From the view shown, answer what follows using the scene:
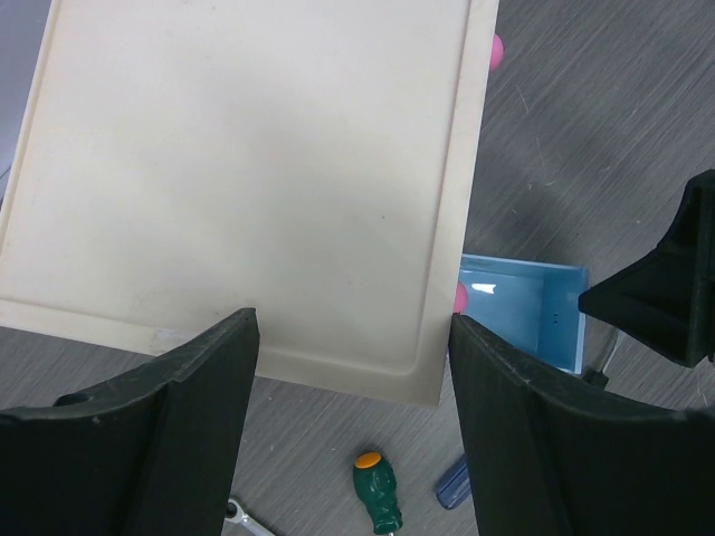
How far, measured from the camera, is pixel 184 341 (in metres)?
0.150

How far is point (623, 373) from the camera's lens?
0.364 meters

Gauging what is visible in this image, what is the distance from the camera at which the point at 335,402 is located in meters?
0.379

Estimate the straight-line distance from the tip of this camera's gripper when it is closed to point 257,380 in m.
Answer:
0.264

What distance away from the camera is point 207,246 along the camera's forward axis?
0.502 ft

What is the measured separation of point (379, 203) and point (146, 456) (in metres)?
0.103

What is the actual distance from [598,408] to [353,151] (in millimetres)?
110

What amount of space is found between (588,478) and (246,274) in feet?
0.387

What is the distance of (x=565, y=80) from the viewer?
1.279 feet

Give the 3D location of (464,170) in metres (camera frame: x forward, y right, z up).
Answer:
(0.145, 0.035, 0.033)

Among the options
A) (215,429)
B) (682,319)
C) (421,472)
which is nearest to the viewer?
(215,429)

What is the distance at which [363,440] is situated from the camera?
0.374 metres

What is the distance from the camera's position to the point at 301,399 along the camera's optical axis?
0.381 metres

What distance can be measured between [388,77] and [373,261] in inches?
2.55

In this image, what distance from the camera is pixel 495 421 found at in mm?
98

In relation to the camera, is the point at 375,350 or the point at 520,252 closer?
the point at 375,350

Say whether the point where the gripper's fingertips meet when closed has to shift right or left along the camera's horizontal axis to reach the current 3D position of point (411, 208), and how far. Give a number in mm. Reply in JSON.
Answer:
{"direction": "right", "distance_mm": 20}

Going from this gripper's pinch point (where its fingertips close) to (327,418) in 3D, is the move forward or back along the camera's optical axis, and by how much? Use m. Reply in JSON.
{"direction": "forward", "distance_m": 0.229}

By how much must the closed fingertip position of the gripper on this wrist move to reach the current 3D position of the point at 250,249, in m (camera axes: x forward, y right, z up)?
(0.002, -0.035, 0.024)

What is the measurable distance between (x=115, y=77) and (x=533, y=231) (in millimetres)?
329

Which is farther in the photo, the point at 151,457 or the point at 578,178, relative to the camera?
the point at 578,178

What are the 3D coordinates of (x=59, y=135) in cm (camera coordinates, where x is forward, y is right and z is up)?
(16.1, -11.1, 5.0)

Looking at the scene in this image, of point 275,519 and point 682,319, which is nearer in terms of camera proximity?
point 682,319

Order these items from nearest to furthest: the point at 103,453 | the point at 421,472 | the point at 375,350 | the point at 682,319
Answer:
the point at 103,453 → the point at 375,350 → the point at 682,319 → the point at 421,472

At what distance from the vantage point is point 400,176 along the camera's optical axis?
148 millimetres

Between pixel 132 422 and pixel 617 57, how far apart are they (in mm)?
471

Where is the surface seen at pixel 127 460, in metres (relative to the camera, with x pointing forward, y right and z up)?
(0.065, -0.034, -0.028)
